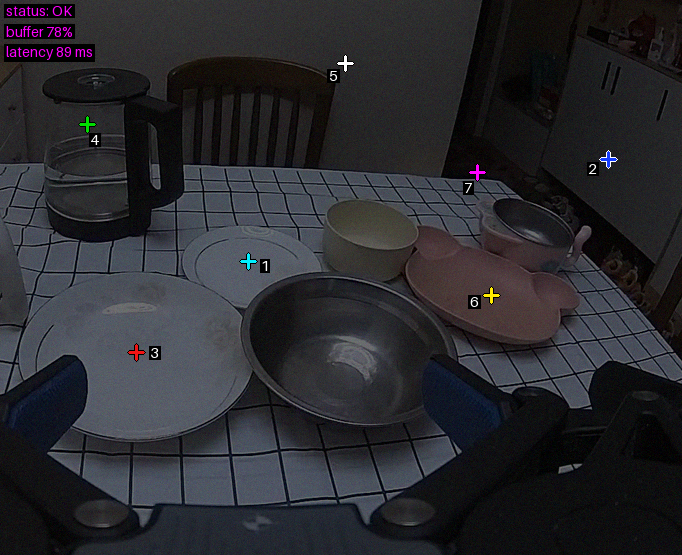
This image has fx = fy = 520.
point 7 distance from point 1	2.64 meters
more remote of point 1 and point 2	Point 2
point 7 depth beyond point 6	2.37 meters
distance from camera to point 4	0.49 meters
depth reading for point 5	1.37 meters
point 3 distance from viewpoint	0.44 meters
